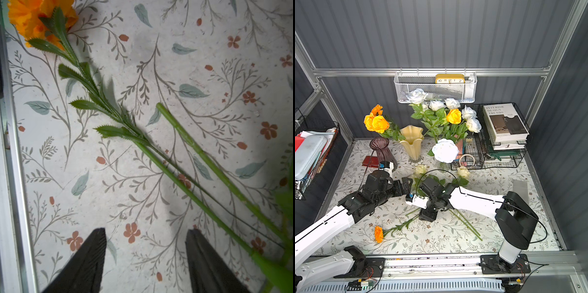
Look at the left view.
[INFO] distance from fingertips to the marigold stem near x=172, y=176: 7.5 centimetres
